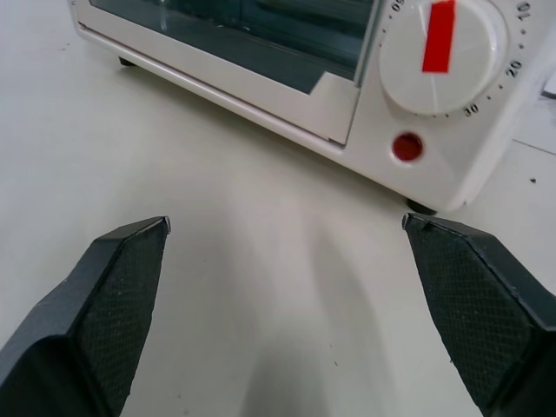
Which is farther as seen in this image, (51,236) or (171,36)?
(171,36)

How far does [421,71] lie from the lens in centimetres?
12.9

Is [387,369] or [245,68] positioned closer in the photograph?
[387,369]

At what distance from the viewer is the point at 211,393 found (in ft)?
0.351

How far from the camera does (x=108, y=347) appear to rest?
6.4cm

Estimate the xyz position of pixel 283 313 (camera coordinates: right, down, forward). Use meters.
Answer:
(0.004, 0.041, 0.133)

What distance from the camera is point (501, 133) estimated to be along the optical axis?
0.134m

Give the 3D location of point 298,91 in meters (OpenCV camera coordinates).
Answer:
(0.013, -0.059, 0.172)

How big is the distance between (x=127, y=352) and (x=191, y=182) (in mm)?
133

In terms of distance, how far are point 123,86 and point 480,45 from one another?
256mm

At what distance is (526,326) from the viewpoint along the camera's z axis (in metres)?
0.058

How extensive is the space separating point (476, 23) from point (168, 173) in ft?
0.529

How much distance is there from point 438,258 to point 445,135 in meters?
0.076

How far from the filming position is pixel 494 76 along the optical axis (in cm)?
12.3

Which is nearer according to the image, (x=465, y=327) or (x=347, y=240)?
(x=465, y=327)

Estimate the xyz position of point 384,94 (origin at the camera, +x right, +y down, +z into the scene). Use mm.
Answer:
(49, -50, 149)

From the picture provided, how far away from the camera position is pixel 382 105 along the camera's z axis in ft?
0.497

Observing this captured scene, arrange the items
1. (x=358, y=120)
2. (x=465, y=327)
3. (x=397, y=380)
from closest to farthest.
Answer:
1. (x=465, y=327)
2. (x=397, y=380)
3. (x=358, y=120)

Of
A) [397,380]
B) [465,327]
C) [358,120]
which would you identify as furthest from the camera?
[358,120]

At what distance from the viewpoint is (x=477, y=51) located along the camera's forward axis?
0.388ft

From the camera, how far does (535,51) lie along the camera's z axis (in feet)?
0.390

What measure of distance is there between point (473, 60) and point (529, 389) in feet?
0.352

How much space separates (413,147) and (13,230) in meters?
0.185
